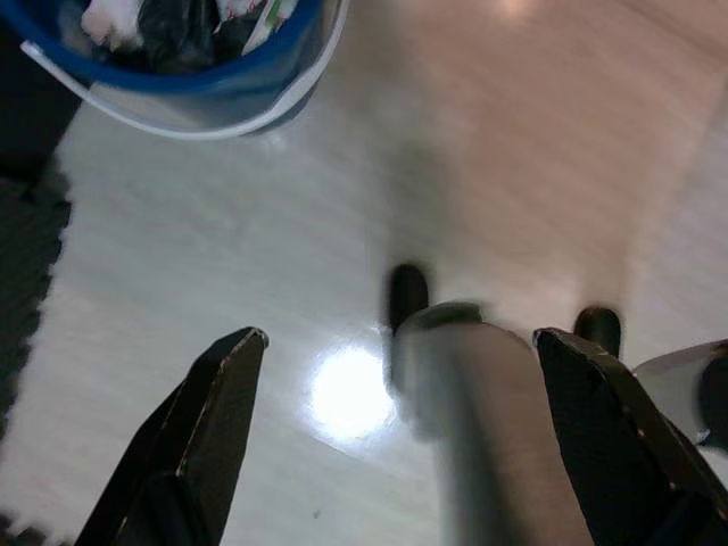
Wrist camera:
Q1. How far is the bucket at column 193, row 57 from me, looking through this camera (inches)? Round it.
A1. ~15 inches

Q2. How far is the spot at column 154, row 158 from me, looking through this camera (inches)? Round it.
A2. ~24 inches

Q3. How far is the spot at column 102, row 393 from me, looking through this camera (inches)? Round it.
A3. ~24 inches

Q4. How far is the spot at column 288, row 19 from me, looking through this camera (inches)? Round it.
A4. ~14 inches

